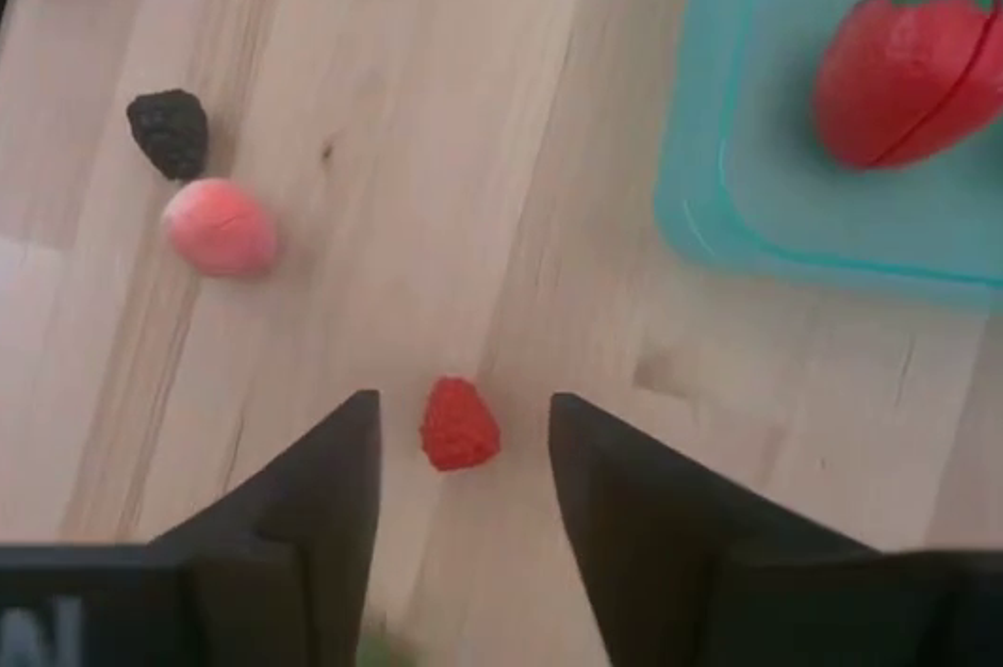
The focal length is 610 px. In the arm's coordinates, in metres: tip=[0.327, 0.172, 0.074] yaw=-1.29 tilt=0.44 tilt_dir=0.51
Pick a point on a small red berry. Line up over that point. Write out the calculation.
Small red berry: at (459, 424)
Going straight down, the gripper lands at: (477, 403)
Offset right in the picture ≈ -0.006 m
Offset up in the picture ≈ -0.006 m
Picture right, in the arm's axes = (cos(yaw), sin(yaw)) = (cos(-1.29), sin(-1.29)) = (0.277, -0.961)
Picture up, in the arm's axes = (-sin(yaw), cos(yaw)) = (0.961, 0.277)
Move = offset right × picture right + offset up × picture up = -0.006 × (0.277, -0.961) + (-0.006) × (0.961, 0.277) = (-0.007, 0.004) m
Target = tip + move = (0.327, 0.172) + (-0.007, 0.004) = (0.320, 0.176) m
Length of the move = √((-0.007)² + 0.004²) = 0.008 m
Lined up already (within 0.02 m)? 0.008 < 0.02, so yes
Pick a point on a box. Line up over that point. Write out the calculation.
Box: at (698, 215)
Going straight down, the gripper lands at: (477, 403)
Offset right in the picture ≈ 0.067 m
Offset up in the picture ≈ 0.057 m
Picture right, in the arm's axes = (cos(yaw), sin(yaw)) = (cos(-1.29), sin(-1.29)) = (0.277, -0.961)
Picture up, in the arm's axes = (-sin(yaw), cos(yaw)) = (0.961, 0.277)
Move = offset right × picture right + offset up × picture up = 0.067 × (0.277, -0.961) + 0.057 × (0.961, 0.277) = (0.073, -0.049) m
Target = tip + move = (0.327, 0.172) + (0.073, -0.049) = (0.400, 0.123) m
Length of the move = √(0.073² + (-0.049)²) = 0.088 m
Lined up already (within 0.02 m)? 0.088 ≥ 0.02, so no
